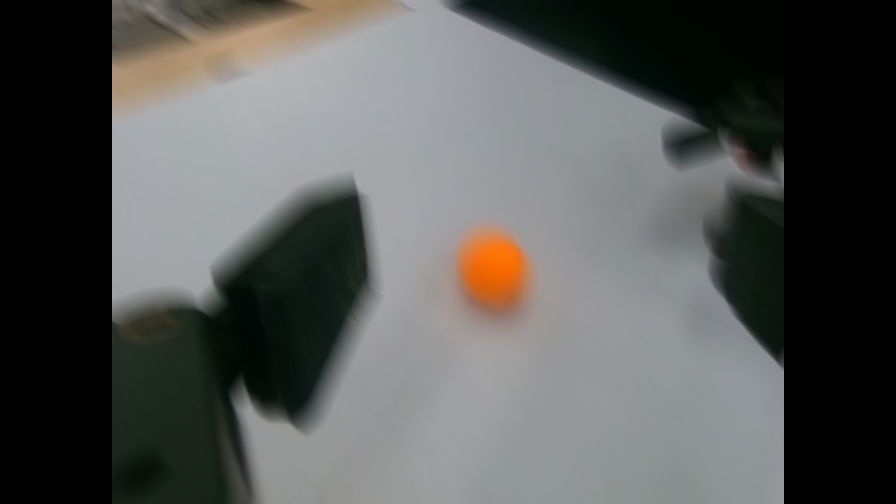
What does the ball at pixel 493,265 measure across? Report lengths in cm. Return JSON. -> {"answer_cm": 4}
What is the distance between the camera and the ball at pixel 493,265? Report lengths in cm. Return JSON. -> {"answer_cm": 25}
